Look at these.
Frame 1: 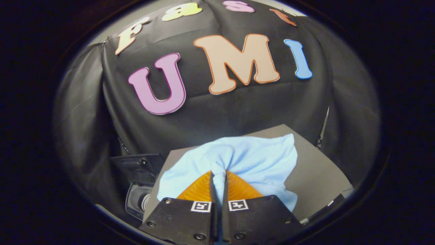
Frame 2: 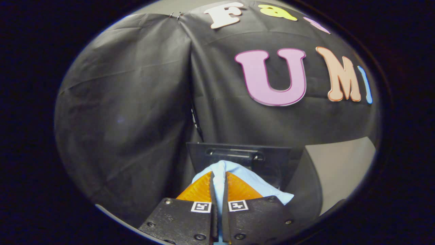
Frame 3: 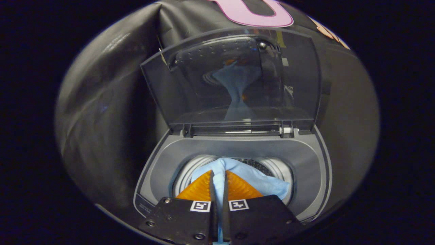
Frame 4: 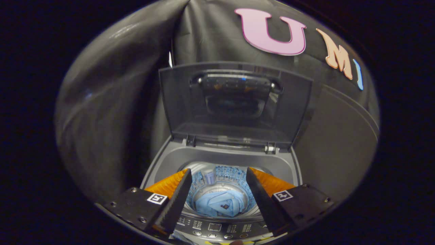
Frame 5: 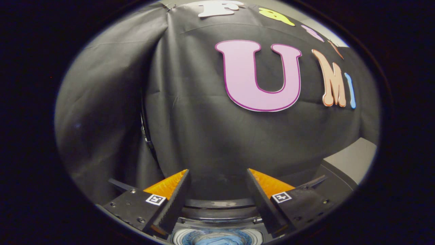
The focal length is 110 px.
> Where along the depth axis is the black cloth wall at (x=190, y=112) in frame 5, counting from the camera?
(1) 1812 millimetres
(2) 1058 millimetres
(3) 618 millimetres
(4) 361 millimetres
(4) 361 millimetres
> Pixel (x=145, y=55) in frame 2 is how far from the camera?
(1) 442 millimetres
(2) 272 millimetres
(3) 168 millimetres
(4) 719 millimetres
(2) 272 millimetres
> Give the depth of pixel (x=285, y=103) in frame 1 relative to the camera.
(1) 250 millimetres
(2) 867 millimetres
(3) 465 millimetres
(3) 465 millimetres
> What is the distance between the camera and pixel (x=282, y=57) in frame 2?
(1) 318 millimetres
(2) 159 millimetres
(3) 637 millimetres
(1) 318 millimetres
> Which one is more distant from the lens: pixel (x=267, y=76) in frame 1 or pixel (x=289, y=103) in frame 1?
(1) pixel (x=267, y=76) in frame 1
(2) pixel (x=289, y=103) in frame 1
(2) pixel (x=289, y=103) in frame 1
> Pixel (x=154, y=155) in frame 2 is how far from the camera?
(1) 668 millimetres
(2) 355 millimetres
(2) 355 millimetres
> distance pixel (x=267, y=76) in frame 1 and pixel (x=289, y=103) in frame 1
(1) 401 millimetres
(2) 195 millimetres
(2) 195 millimetres
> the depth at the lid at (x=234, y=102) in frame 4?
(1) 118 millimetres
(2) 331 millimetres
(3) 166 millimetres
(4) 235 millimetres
(4) 235 millimetres
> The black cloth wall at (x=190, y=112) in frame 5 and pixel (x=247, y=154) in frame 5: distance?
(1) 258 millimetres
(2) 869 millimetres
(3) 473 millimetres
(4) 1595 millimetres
(1) 258 millimetres
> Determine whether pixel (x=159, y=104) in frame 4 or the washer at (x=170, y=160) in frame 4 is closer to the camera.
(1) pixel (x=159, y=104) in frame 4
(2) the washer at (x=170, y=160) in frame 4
(2) the washer at (x=170, y=160) in frame 4
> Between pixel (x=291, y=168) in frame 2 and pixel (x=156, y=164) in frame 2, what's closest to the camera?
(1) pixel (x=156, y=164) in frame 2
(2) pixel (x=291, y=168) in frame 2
(1) pixel (x=156, y=164) in frame 2
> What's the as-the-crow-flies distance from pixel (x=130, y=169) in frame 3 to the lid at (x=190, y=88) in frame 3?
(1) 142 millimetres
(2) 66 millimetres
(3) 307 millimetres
(3) 307 millimetres
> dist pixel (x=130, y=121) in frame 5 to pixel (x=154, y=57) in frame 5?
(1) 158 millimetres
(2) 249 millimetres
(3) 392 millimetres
(2) 249 millimetres
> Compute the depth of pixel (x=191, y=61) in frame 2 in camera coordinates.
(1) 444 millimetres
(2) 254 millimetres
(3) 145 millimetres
(1) 444 millimetres
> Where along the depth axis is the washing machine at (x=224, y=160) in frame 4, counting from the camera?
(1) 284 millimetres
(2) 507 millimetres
(1) 284 millimetres
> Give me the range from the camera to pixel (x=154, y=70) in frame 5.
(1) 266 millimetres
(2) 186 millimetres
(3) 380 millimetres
(1) 266 millimetres
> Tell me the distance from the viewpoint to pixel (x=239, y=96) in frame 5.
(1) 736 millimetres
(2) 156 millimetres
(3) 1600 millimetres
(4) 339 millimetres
(4) 339 millimetres
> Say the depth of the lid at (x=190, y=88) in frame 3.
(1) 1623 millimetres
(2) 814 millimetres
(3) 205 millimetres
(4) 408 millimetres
(3) 205 millimetres
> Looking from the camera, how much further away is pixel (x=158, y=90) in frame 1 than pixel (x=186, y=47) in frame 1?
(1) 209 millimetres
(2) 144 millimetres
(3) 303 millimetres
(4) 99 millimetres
(4) 99 millimetres
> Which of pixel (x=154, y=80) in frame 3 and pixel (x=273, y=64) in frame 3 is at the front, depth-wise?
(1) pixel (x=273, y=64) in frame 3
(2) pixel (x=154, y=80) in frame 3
(1) pixel (x=273, y=64) in frame 3
